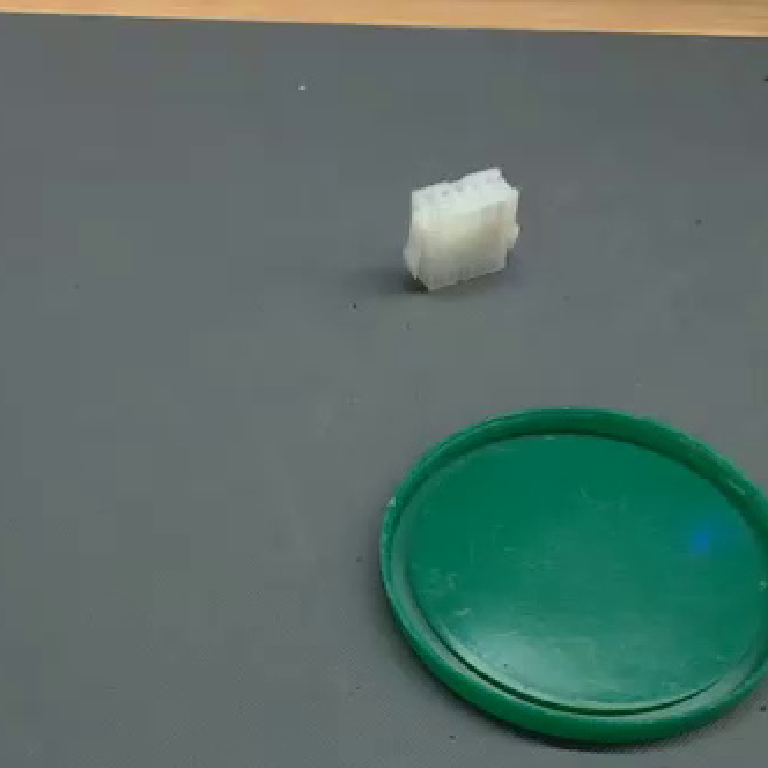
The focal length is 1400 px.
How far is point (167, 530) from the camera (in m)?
0.31
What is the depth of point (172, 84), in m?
0.42
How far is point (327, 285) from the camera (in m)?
0.36
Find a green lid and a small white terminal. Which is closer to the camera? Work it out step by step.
Green lid: pixel (588, 572), depth ≈ 29.3 cm
Small white terminal: pixel (461, 232), depth ≈ 34.9 cm
Compare the depths: 29.3 < 34.9
Closer to the camera: green lid
